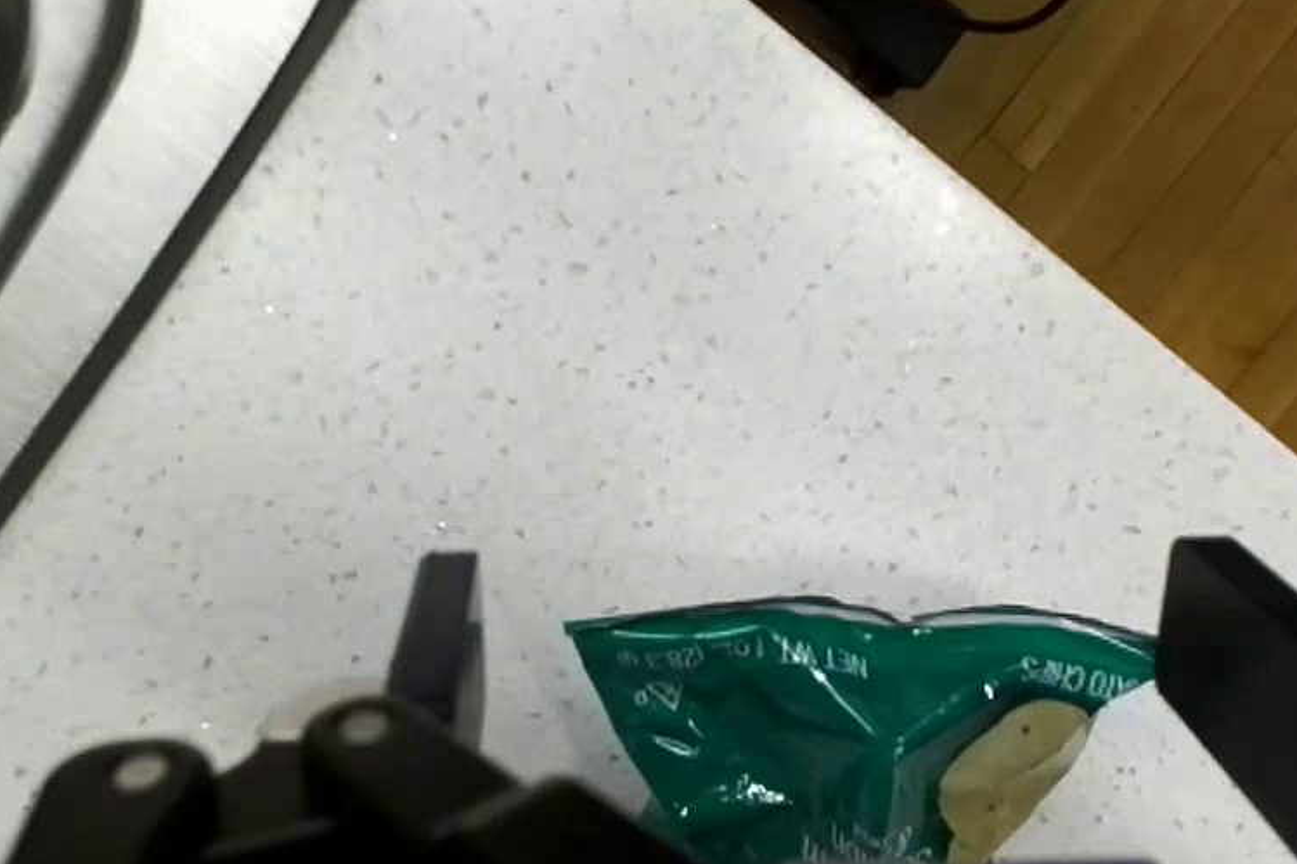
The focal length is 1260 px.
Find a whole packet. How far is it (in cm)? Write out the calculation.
Position in the image: (838, 731)
Opposite edges: (627, 748), (1091, 717)
Span in the image = √((1091 − 627)² + (748 − 717)²) = 465 px
Physical span ≈ 9.8 cm
Distance = focal length × physical span ÷ span in the image = 1260 × 9.8 ÷ 465 = 26.6 cm
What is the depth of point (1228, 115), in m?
1.174
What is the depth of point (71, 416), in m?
0.298
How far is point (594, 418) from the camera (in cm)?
30.7
